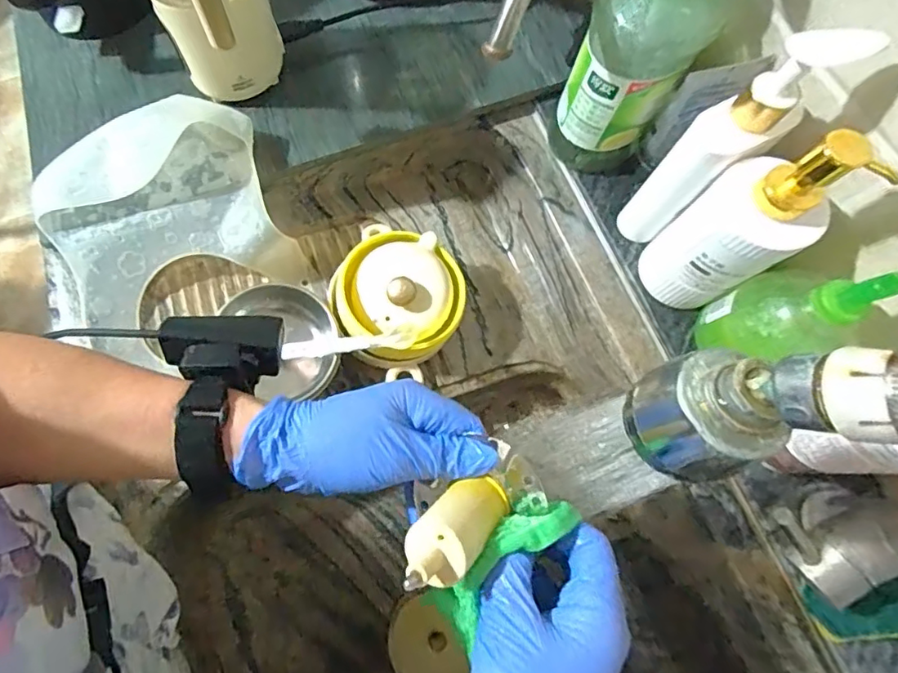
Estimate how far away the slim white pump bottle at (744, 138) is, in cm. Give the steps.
Opposite edges: (622, 237), (862, 28)
Actual span ~ 25.1 cm
Span in pixels = sqrt((862 - 622)**2 + (237 - 28)**2) = 318 px
Focal length ~ 540 px
Depth = focal length * actual span / span in pixels = 540 * 25.1 / 318 = 42.6 cm
